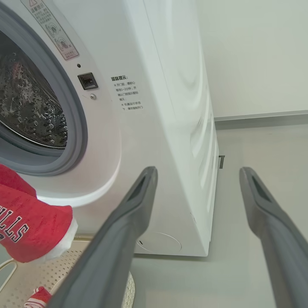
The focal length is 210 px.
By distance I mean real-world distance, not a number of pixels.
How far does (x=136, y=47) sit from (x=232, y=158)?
2.248ft

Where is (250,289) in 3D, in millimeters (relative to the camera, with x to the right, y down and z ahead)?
(214, 307, 424)

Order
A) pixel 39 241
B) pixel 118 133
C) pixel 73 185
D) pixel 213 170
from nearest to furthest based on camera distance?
pixel 39 241 < pixel 118 133 < pixel 73 185 < pixel 213 170

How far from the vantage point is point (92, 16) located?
9.53 inches

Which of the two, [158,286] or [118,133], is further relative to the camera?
[158,286]

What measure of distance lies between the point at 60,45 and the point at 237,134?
841 millimetres

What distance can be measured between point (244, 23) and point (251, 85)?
0.220 m

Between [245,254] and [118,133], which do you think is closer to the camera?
[118,133]

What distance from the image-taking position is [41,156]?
49.9cm

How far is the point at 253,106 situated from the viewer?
2.849 ft

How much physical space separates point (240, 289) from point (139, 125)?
0.428 m

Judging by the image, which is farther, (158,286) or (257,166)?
(257,166)

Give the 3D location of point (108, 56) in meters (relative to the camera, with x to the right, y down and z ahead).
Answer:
(-0.052, -0.113, 0.261)

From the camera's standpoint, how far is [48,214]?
0.285 metres

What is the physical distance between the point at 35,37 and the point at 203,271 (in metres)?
0.554

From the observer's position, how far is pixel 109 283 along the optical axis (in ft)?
0.185

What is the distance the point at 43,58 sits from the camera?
0.308 metres

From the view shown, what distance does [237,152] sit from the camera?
0.853 metres

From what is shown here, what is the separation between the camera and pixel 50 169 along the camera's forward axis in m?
0.448

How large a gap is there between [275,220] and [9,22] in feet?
1.213

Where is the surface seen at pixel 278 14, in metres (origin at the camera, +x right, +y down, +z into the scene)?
(0.412, -0.471, 0.669)

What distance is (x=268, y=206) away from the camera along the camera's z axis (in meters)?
0.077

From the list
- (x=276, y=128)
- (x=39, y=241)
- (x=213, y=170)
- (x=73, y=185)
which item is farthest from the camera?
(x=276, y=128)
